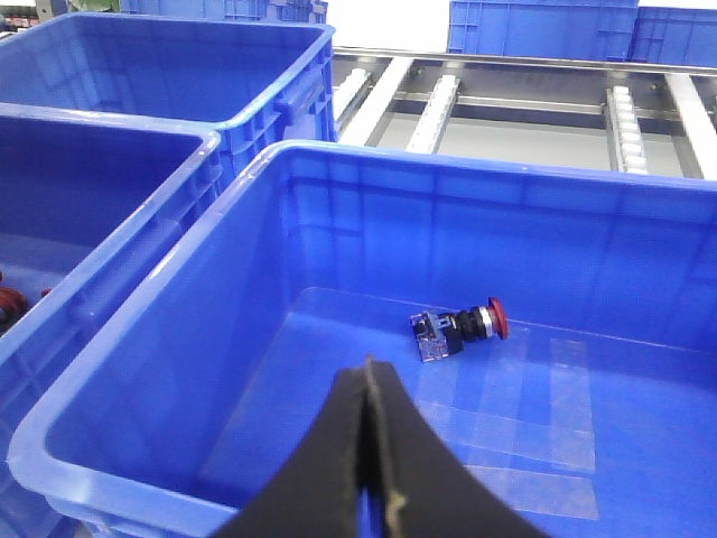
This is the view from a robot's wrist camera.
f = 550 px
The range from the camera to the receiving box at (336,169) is 47.1cm.
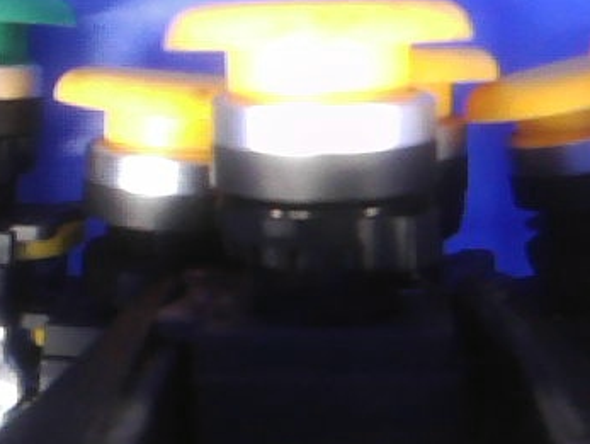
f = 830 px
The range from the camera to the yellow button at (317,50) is 10.0cm.
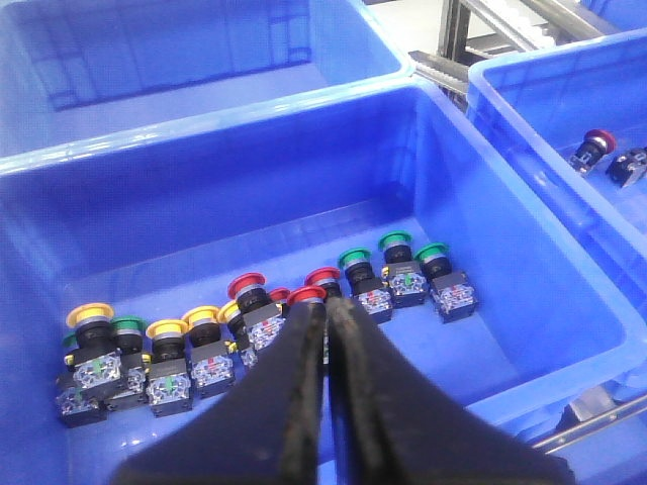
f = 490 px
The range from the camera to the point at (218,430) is 6.5cm.
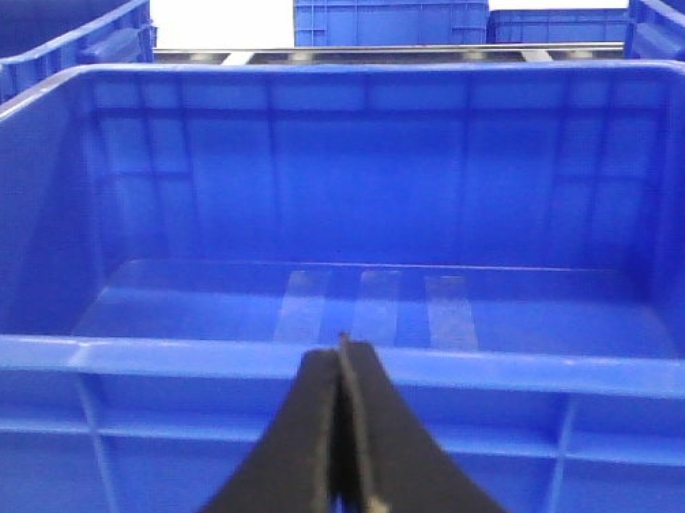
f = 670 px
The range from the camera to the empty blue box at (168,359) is 18.9cm.
